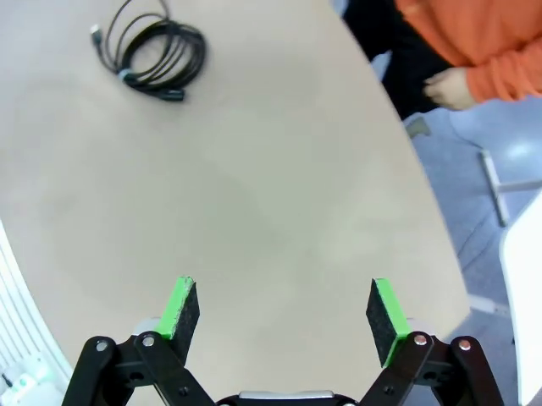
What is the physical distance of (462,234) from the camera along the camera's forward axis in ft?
4.871

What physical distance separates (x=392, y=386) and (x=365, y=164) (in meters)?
0.379

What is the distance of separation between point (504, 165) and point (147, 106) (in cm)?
207.3

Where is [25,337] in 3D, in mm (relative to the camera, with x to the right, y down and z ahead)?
(-400, 208, 352)

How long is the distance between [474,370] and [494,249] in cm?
197.4

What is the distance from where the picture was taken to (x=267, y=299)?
38.9 cm

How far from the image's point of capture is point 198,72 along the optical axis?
0.378 m

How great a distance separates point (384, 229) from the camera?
0.422 m

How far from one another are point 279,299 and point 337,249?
0.339ft

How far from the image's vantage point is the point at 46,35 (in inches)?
13.36

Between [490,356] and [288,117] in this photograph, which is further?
[490,356]

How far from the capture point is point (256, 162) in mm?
393

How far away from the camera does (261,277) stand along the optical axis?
38.8 cm

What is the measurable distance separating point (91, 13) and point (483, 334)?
2282 millimetres

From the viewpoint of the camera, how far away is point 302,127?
405 mm

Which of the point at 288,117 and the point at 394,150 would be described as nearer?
the point at 288,117

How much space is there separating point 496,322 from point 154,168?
2146 mm

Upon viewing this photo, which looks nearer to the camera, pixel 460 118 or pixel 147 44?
pixel 147 44

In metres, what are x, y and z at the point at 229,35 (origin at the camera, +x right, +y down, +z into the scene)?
(-0.060, -0.251, 0.391)

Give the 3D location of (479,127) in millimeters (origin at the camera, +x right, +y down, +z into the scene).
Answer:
(1289, -511, 1547)

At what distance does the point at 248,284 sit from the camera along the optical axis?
38.5cm
